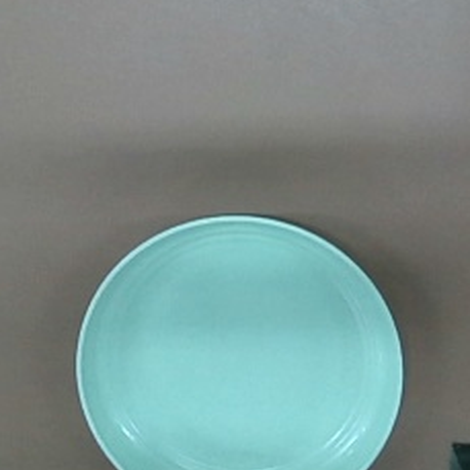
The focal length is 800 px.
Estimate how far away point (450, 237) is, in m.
0.487
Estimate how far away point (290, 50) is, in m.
0.474
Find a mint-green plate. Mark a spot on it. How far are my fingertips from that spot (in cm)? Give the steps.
Where the fingertips would meet: at (217, 461), depth: about 16.4 cm
Mint-green plate: at (241, 351), depth: about 50.0 cm
Forward = object depth - fingertip depth = 50.0 - 16.4 = 33.6 cm
Right of the fingertips: about -0.6 cm
Down from the fingertips: about 5.8 cm
Total distance = sqrt(forward^2 + right^2 + down^2) = sqrt(33.6^2 + (-0.6)^2 + 5.8^2) = 34.1 cm
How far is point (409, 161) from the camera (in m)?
0.481
